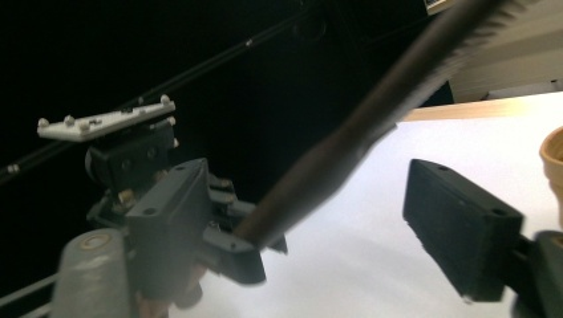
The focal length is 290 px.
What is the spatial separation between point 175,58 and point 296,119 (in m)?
0.613

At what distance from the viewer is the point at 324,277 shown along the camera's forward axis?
30.0 cm

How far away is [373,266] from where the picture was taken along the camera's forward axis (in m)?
0.277

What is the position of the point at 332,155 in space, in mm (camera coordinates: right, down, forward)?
(16, -1, 92)

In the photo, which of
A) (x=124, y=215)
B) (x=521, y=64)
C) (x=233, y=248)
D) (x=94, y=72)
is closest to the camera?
(x=233, y=248)

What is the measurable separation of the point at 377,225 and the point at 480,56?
1454 millimetres

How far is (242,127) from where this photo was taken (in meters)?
1.317

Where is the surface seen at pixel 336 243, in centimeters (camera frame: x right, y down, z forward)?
(6.5, 9.9, 33.7)

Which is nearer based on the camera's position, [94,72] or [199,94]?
[94,72]

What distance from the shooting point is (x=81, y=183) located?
103.8 cm

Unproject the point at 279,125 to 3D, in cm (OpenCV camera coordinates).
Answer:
(-0.8, -16.1, 140.3)

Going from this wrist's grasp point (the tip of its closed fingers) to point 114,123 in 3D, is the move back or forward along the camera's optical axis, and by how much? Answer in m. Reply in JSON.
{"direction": "forward", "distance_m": 0.057}

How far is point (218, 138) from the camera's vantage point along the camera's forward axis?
1272 mm

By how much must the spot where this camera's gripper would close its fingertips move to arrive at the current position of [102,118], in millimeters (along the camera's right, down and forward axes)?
(-116, -31, 61)

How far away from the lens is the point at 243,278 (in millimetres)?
136

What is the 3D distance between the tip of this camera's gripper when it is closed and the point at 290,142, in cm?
132.4

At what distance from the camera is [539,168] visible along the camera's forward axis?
0.901 feet

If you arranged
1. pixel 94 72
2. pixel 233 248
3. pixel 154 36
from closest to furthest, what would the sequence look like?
1. pixel 233 248
2. pixel 94 72
3. pixel 154 36

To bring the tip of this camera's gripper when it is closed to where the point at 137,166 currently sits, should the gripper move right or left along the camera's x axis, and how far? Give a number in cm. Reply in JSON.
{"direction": "left", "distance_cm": 10.0}

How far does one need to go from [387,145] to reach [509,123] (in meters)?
0.172

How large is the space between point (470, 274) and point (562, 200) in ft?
0.578

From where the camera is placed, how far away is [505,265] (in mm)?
66

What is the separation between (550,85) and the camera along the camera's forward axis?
125.1 cm

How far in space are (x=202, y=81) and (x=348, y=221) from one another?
1.041 metres

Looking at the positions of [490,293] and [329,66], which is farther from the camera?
[329,66]

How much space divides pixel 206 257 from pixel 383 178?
0.322 m

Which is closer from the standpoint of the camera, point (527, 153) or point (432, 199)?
point (432, 199)
